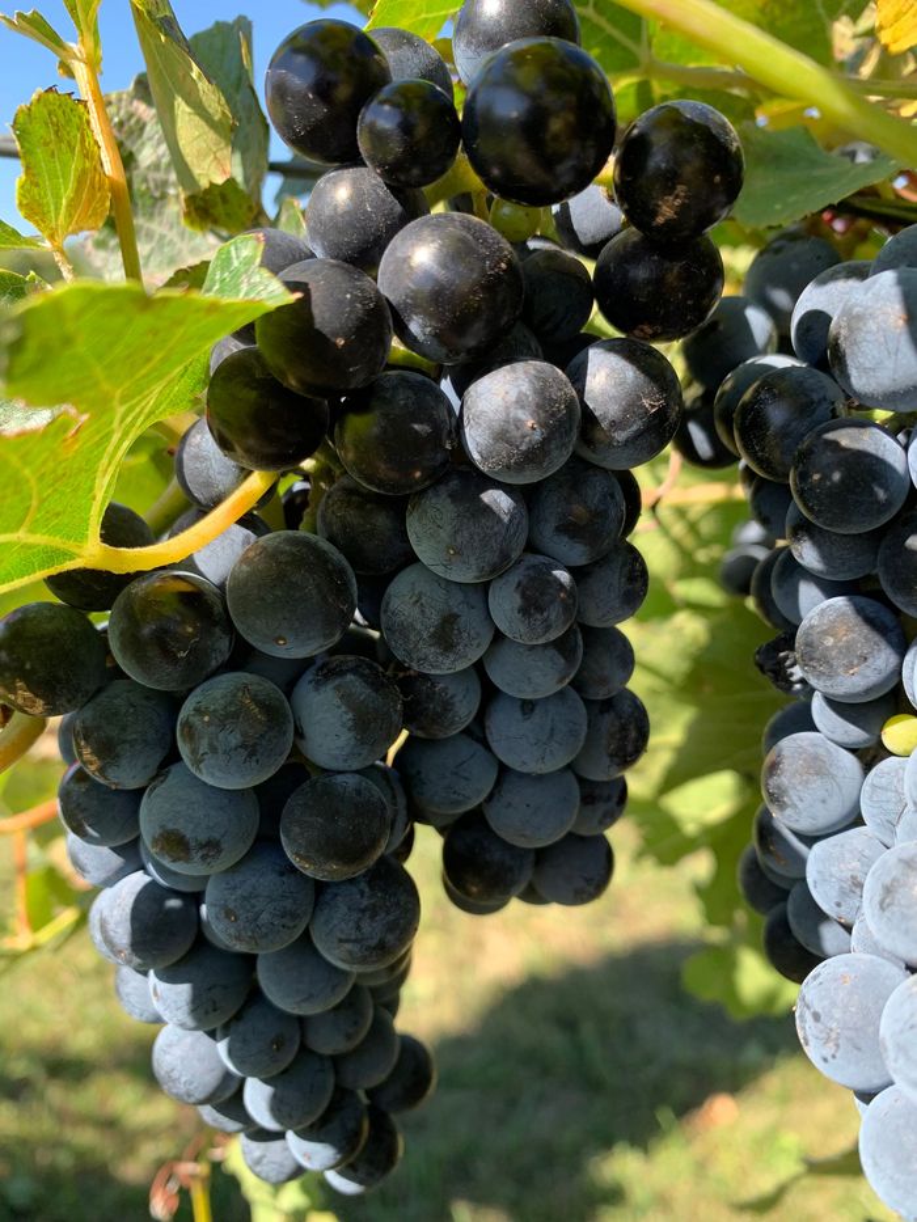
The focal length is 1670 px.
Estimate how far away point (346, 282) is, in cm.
19.2
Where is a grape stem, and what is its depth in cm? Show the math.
Location: (180, 540)
Edge pixels: (67, 566), (277, 477)
Apparent span = √((277 - 67)² + (566 - 477)²) = 228 px
Physical span ≈ 2.9 cm
Distance = focal length · physical span / apparent span = 1670 · 2.9 / 228 = 21.2 cm
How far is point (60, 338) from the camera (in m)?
0.167
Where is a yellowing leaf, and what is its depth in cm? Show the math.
Location: (59, 166)
Edge pixels: (47, 89), (70, 235)
Apparent span = √((70 - 47)² + (235 - 89)²) = 148 px
Physical span ≈ 2.0 cm
Distance = focal length · physical span / apparent span = 1670 · 2.0 / 148 = 22.6 cm
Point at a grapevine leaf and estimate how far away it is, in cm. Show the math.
Location: (240, 101)
Edge pixels: (222, 22), (258, 216)
Apparent span = √((258 - 222)² + (216 - 22)²) = 197 px
Physical span ≈ 3.4 cm
Distance = focal length · physical span / apparent span = 1670 · 3.4 / 197 = 28.8 cm
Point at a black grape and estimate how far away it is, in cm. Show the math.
Location: (539, 121)
Edge pixels: (524, 203), (553, 38)
Apparent span = √((553 - 524)² + (203 - 38)²) = 168 px
Physical span ≈ 1.9 cm
Distance = focal length · physical span / apparent span = 1670 · 1.9 / 168 = 18.9 cm
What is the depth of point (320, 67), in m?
0.200
